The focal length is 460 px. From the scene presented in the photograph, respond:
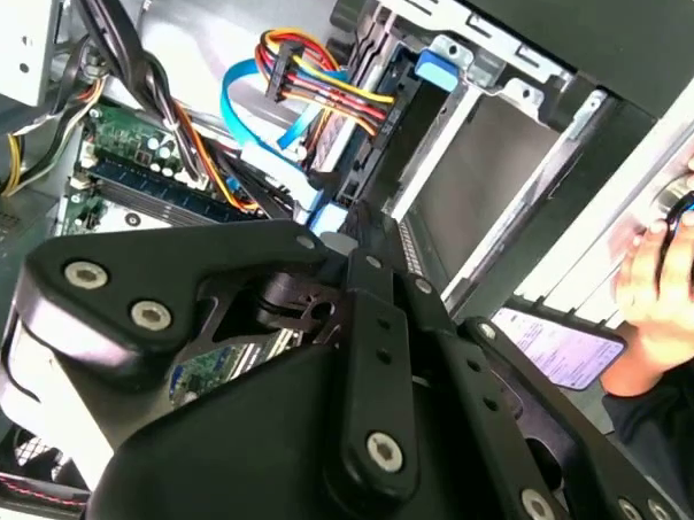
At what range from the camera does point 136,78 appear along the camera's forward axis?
0.228 metres

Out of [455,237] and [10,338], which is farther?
[455,237]

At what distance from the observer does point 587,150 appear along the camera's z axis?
0.182 meters

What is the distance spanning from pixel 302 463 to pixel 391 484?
0.045 feet

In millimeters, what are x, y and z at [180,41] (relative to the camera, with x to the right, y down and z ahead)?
(-114, -150, 308)

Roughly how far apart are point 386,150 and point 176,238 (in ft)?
0.418

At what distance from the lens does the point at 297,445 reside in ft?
0.227

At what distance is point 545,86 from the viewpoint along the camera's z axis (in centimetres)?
17.9

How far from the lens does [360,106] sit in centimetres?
18.2

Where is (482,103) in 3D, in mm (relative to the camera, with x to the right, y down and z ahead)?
(94, -109, 318)

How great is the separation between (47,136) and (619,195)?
45.8 cm

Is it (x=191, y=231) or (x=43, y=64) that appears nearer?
(x=191, y=231)

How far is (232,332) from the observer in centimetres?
10.6

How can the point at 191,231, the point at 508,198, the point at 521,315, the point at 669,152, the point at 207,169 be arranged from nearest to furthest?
the point at 191,231
the point at 508,198
the point at 207,169
the point at 669,152
the point at 521,315

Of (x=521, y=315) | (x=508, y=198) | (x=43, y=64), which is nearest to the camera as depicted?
(x=43, y=64)

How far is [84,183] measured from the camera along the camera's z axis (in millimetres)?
322

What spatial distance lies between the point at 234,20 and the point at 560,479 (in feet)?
1.039

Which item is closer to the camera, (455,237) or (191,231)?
(191,231)

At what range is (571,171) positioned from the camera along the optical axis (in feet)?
0.610

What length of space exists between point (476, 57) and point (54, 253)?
16.4 cm

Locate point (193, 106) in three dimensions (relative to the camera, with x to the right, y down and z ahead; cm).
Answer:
(-11.3, -11.3, 33.0)

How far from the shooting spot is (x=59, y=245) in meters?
0.075

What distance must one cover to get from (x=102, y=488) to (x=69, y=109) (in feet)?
1.071
